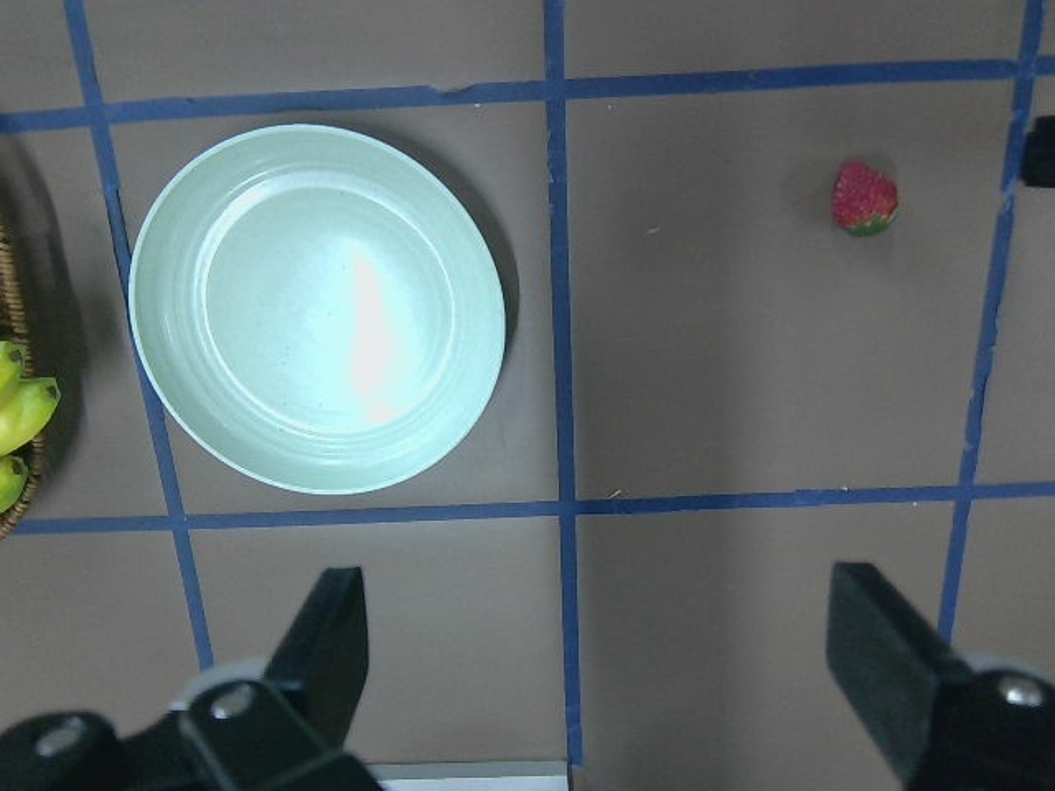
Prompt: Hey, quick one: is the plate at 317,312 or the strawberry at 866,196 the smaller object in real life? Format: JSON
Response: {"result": "strawberry"}

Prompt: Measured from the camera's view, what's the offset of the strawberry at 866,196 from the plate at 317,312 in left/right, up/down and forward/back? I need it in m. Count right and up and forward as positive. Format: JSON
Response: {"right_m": 0.286, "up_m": 0.053, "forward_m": -0.041}

